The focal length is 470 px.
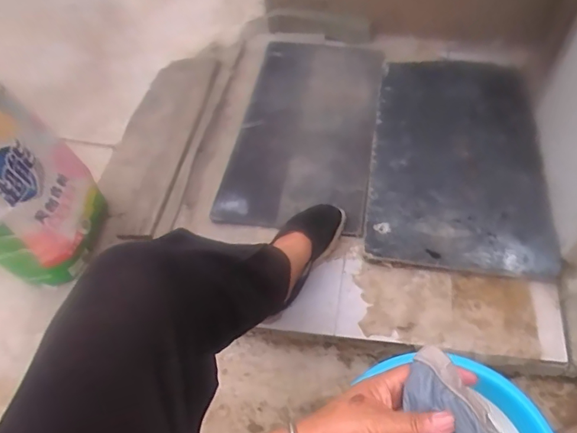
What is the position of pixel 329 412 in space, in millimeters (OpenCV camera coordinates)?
(32, 149, 345)

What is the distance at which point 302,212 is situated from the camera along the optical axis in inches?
33.31

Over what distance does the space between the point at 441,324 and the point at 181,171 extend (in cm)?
60.4

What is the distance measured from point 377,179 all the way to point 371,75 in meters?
0.304

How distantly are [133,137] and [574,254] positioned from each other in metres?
0.912

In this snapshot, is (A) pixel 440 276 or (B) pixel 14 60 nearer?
(A) pixel 440 276

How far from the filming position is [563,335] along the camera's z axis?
689 millimetres

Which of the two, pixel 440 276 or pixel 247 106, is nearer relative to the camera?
pixel 440 276

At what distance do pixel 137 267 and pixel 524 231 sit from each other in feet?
2.132

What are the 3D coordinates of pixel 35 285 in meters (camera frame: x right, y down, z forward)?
(-0.435, 0.124, 0.881)

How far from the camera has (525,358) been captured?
672 mm

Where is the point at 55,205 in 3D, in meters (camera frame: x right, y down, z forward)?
(-0.384, -0.016, 0.848)

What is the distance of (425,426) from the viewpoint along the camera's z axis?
0.321m

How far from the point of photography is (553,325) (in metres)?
0.697

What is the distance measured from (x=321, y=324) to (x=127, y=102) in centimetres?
83.7

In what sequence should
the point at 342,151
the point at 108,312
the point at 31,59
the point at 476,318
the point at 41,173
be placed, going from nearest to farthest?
the point at 108,312 < the point at 476,318 < the point at 41,173 < the point at 342,151 < the point at 31,59

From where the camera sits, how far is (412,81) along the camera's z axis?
1.025 meters

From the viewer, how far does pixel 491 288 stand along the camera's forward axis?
74.6cm

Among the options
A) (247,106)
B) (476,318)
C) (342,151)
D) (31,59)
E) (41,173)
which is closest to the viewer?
(476,318)

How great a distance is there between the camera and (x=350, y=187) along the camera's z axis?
2.890 ft

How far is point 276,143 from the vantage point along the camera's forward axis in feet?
3.185

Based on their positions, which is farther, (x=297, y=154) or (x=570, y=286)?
(x=297, y=154)

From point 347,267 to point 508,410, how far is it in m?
0.337
